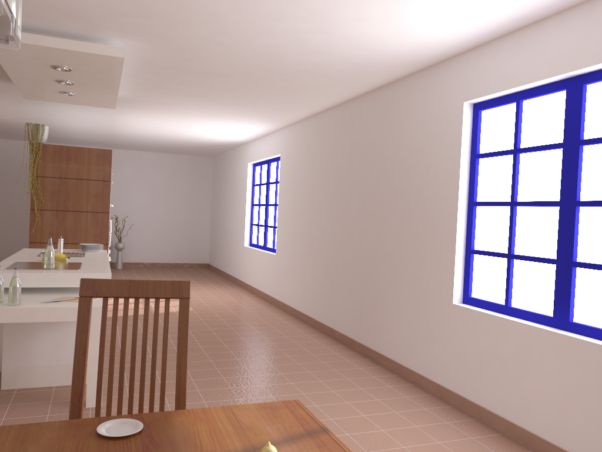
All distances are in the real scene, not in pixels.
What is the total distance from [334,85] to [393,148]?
2.71 ft

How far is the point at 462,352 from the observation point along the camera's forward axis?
3606mm

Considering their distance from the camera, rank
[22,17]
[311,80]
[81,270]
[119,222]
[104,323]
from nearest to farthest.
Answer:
[104,323]
[22,17]
[81,270]
[311,80]
[119,222]

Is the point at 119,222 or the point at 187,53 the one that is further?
the point at 119,222

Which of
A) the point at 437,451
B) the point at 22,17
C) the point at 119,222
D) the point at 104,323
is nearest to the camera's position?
the point at 104,323

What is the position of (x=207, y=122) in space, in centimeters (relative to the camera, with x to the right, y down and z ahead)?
(-127, -142, 713)

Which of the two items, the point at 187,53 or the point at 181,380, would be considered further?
the point at 187,53

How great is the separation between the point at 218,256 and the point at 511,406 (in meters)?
8.32

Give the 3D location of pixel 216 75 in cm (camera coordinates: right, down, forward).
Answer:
(-76, -135, 467)

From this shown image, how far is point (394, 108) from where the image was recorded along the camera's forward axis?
15.0ft

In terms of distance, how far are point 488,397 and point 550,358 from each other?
605 mm

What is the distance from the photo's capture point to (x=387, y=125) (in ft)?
15.3

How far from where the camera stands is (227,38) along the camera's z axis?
12.0ft

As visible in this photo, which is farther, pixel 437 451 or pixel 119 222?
pixel 119 222

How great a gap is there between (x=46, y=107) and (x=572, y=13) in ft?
20.0

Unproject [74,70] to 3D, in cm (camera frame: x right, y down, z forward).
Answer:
(-182, -125, 420)

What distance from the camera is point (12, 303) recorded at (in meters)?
3.20

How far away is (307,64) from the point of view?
13.7 feet

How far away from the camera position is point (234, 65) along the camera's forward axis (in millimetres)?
4305

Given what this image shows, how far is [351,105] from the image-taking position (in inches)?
211

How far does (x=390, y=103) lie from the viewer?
4641mm

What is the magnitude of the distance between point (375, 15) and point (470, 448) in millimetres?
2586

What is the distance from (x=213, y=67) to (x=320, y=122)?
6.38 feet
